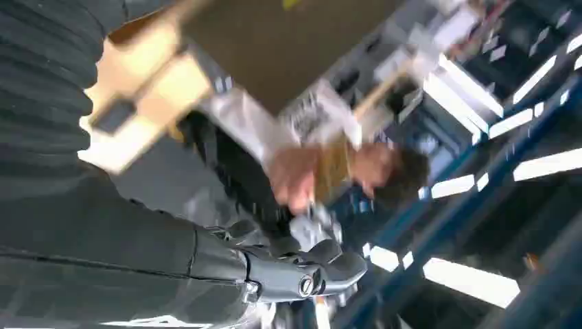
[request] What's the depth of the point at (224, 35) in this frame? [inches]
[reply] around 17.2in
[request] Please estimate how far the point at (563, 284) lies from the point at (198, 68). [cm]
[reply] around 267.2cm
